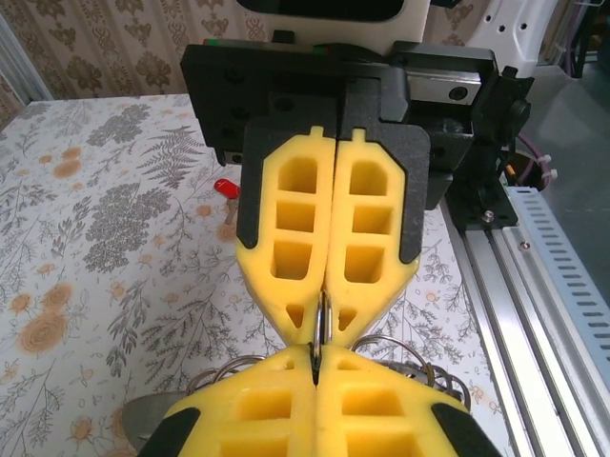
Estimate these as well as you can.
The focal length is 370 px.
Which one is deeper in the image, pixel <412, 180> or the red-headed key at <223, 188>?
The red-headed key at <223, 188>.
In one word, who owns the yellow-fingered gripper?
Unknown
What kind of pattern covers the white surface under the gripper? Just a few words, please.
Flowers and leafy plants
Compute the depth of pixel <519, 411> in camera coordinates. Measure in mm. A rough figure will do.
304 mm.
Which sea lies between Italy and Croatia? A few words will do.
The Adriatic Sea
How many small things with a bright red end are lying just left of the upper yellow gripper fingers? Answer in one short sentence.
There is one small thing with a bright red end there.
